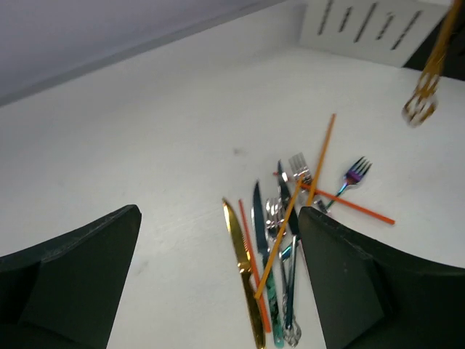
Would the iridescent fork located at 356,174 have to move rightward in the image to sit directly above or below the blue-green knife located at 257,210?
no
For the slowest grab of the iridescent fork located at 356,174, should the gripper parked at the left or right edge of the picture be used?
left
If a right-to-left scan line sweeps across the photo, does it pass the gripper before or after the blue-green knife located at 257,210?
after
